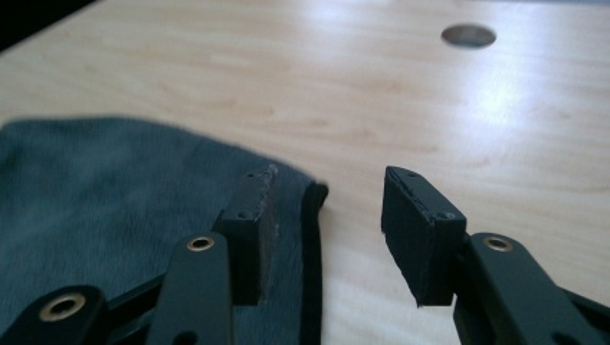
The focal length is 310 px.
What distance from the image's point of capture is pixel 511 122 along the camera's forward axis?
0.752ft

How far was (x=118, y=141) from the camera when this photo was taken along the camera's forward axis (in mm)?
261

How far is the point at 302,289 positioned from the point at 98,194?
0.558 ft

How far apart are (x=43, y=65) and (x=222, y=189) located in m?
0.351

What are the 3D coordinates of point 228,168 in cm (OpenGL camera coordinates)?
(-5.5, 0.2, -22.6)

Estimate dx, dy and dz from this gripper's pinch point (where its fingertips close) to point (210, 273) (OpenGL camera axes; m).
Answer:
(-0.027, -0.013, 0.052)

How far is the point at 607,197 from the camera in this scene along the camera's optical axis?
7.20 inches

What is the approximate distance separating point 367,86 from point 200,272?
0.248m

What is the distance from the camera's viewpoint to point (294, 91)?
286 millimetres

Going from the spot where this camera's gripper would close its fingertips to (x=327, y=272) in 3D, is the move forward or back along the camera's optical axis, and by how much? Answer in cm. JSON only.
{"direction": "forward", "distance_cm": 6.4}

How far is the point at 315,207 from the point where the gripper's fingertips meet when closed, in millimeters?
81

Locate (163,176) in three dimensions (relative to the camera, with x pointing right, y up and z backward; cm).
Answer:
(-10.4, -0.3, -23.1)

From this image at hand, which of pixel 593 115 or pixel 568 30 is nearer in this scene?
pixel 593 115

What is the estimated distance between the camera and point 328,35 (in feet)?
1.125

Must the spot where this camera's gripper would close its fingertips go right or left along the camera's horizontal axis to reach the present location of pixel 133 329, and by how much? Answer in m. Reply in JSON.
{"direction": "left", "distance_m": 0.042}

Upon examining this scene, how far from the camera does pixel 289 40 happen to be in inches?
13.64

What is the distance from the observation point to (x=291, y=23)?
0.373 m

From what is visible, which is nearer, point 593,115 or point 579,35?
point 593,115

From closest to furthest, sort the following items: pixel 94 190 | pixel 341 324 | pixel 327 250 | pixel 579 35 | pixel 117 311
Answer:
pixel 117 311, pixel 341 324, pixel 327 250, pixel 94 190, pixel 579 35

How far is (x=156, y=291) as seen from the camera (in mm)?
65

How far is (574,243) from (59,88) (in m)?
0.475

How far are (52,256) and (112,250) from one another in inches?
1.60

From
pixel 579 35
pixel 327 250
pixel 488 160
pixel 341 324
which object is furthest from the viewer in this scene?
pixel 579 35

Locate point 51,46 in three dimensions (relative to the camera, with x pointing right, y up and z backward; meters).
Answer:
(-0.344, 0.171, -0.422)

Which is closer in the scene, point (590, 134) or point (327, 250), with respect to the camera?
point (327, 250)

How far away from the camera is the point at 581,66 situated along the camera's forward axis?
0.844ft

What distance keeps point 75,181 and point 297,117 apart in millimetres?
181
